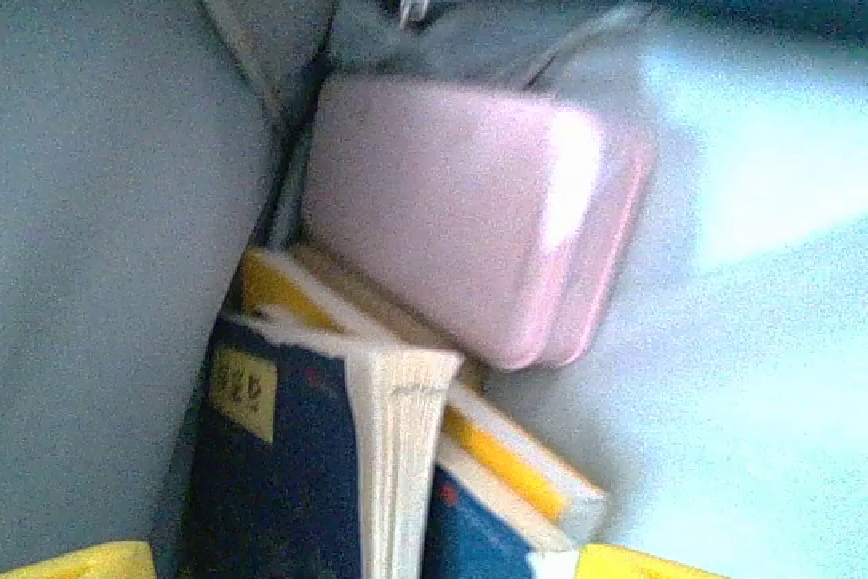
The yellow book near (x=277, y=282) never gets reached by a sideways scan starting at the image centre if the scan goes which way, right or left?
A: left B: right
B
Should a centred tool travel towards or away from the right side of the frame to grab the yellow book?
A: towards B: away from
B
